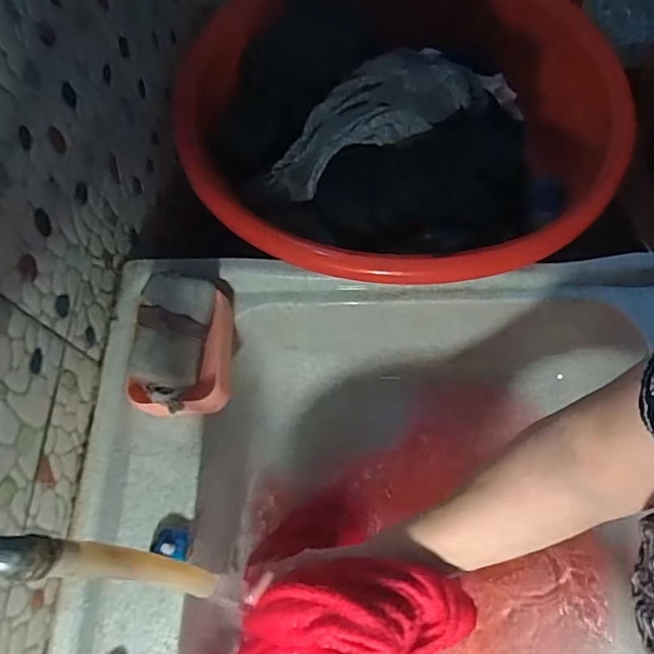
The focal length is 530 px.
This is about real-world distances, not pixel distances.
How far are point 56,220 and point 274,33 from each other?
1.214ft

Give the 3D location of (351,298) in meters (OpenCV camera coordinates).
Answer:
(0.031, -0.028, 0.563)

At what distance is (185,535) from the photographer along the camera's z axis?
0.48 m

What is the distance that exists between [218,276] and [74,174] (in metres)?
0.15

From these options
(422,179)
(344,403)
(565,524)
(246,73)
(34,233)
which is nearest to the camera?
(565,524)

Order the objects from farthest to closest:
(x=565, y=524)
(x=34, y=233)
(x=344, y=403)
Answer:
(x=344, y=403), (x=34, y=233), (x=565, y=524)

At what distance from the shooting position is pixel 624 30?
850 mm

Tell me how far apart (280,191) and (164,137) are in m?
0.17

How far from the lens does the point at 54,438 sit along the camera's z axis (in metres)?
0.46

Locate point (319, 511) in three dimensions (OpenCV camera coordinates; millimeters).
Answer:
(-5, 219, 620)

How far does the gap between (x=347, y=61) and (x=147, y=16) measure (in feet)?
0.79

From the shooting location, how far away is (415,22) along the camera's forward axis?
2.427 ft

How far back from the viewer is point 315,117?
596mm

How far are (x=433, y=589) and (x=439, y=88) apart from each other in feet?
1.59

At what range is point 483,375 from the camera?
662 millimetres

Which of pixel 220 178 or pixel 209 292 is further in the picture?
pixel 220 178

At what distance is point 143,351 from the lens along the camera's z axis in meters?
0.52

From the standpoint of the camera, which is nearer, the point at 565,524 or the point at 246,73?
the point at 565,524

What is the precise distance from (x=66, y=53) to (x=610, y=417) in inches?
21.16

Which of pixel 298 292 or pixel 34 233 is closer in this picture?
pixel 34 233

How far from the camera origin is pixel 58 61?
504 millimetres

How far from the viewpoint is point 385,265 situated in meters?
0.53

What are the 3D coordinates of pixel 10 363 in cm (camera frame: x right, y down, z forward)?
(-22.0, 2.9, 41.9)
